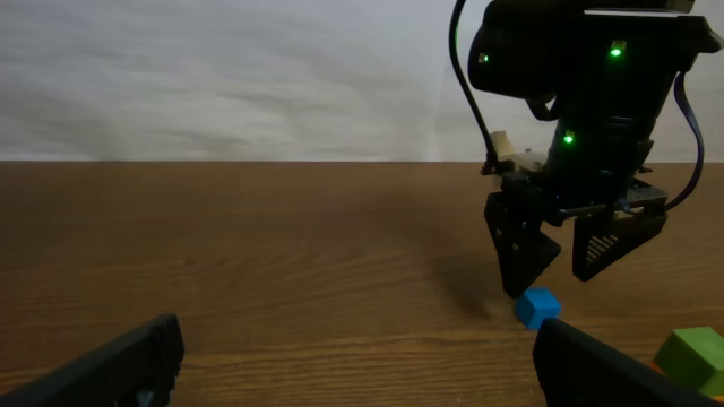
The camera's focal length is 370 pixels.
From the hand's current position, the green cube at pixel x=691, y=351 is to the right.
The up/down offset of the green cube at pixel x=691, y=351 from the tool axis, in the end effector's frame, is 4.9 inches down.
